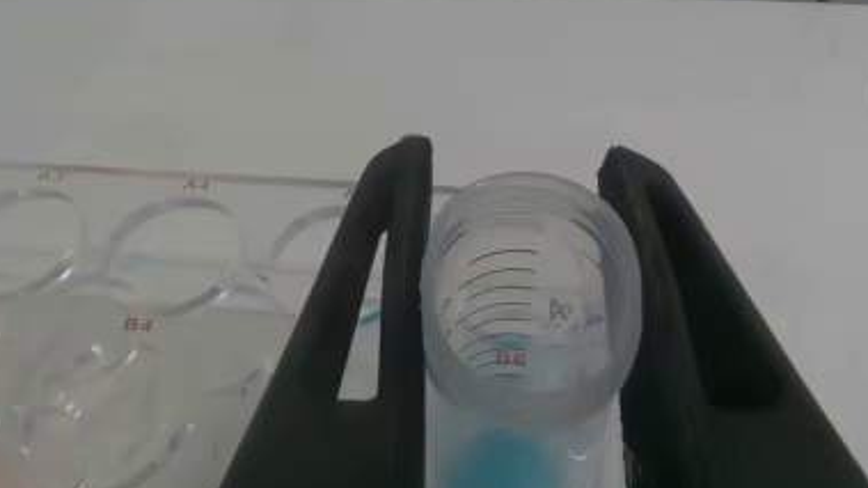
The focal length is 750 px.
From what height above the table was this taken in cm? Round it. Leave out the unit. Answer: 20
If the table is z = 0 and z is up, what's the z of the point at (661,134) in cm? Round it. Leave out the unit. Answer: 0
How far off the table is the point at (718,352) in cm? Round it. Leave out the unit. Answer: 12
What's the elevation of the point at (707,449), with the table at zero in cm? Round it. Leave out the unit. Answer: 13
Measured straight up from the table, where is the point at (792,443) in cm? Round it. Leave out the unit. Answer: 13
